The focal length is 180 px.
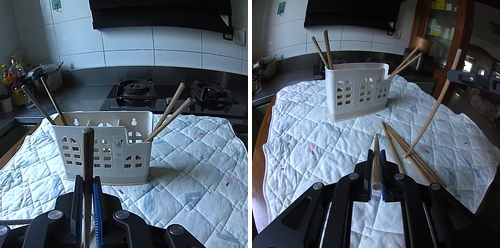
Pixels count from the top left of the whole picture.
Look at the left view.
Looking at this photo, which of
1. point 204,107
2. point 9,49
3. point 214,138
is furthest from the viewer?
point 9,49

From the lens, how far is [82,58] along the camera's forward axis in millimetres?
1129

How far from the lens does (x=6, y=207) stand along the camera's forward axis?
0.941ft

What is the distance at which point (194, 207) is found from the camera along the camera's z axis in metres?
0.305

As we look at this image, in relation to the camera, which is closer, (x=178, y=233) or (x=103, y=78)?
(x=178, y=233)

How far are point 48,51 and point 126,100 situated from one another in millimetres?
725

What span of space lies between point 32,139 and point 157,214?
1.475ft

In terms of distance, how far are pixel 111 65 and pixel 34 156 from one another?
2.813 feet

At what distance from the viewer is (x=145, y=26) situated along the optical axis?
3.236 feet

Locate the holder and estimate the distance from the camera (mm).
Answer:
[102,147], 321 mm

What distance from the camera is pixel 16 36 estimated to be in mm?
1035

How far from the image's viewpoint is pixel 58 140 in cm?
32.5

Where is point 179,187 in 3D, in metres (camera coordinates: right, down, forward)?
(0.124, 0.132, 0.352)

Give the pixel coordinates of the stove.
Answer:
(168, 94)

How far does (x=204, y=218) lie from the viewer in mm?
275

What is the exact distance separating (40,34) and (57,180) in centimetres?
113.4

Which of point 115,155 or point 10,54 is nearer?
point 115,155

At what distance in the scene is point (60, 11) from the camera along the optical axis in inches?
38.25

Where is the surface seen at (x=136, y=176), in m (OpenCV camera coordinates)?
(0.028, 0.107, 0.356)
